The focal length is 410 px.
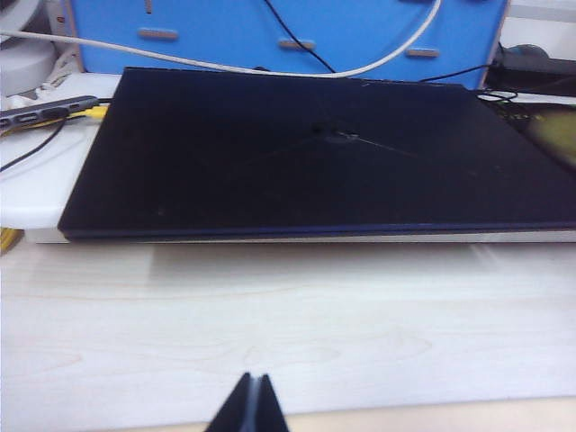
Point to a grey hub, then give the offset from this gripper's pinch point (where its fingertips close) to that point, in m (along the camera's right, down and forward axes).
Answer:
(45, 107), offset (-0.188, -0.124, 0.229)

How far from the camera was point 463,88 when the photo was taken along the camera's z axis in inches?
17.48

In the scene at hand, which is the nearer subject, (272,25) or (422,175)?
(422,175)

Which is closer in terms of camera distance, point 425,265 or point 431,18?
point 425,265

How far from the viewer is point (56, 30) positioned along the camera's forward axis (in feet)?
1.425

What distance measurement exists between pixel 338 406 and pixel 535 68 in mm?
533

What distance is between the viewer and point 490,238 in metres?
0.289

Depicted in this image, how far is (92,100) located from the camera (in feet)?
1.121

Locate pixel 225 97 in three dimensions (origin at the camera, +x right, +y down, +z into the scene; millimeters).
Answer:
(-62, -106, 362)

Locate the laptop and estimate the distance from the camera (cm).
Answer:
(306, 153), 29.3 cm

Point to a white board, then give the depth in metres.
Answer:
[36, 193], 0.271 metres

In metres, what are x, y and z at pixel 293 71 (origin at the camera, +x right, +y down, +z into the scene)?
(-0.002, -0.170, 0.477)

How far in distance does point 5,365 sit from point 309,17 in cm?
40.9

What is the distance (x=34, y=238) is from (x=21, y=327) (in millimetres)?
65

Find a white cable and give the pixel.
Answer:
(200, 64)

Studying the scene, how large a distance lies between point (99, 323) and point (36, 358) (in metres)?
0.034

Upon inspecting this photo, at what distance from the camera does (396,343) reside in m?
0.243

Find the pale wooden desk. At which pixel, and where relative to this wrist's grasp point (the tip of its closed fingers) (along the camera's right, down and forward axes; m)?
(288, 334), offset (0.005, 0.031, 0.146)

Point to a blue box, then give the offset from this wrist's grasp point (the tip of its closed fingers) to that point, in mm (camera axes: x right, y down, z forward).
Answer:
(297, 37), offset (11, -237, 359)

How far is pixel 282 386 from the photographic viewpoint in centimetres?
21.5

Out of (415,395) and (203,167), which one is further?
(203,167)

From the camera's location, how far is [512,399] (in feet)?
0.732

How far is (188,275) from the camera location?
269mm
